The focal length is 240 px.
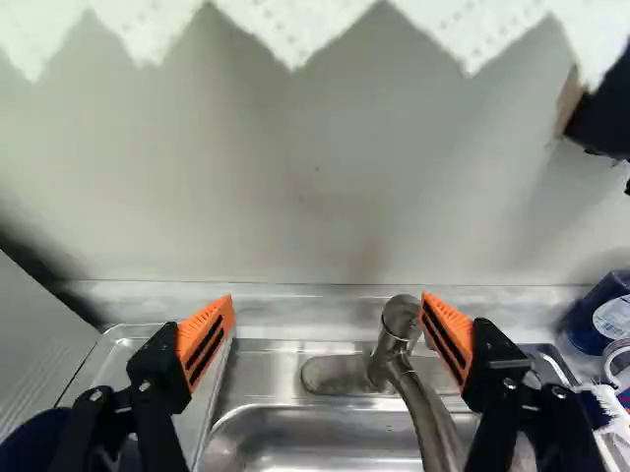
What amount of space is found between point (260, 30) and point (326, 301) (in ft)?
1.125

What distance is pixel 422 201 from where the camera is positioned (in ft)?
0.954

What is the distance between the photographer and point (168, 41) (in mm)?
192

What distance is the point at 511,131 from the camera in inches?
9.27

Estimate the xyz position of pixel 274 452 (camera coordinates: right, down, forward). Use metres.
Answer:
(-0.097, 0.396, 0.446)

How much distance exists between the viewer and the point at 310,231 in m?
0.326

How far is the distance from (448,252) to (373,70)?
0.259 m

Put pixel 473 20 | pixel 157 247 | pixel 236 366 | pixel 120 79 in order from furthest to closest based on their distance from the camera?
pixel 236 366, pixel 157 247, pixel 120 79, pixel 473 20

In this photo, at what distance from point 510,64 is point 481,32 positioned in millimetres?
39

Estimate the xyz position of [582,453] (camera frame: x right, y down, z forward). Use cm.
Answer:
(8.9, 7.2, 7.6)

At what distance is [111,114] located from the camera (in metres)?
0.231

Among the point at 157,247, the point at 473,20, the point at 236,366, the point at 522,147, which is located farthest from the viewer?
the point at 236,366

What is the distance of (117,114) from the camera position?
0.231 m

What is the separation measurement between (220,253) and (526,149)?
0.405m

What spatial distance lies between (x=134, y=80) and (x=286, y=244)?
0.233 meters

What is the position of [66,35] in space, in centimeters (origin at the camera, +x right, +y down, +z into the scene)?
(-22.1, -18.0, 18.7)

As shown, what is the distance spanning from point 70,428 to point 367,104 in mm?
282

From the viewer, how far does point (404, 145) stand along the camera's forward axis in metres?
0.246

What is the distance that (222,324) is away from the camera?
16.6 centimetres

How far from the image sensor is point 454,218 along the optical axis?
12.13 inches

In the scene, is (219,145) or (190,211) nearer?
(219,145)

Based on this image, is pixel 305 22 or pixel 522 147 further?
pixel 522 147
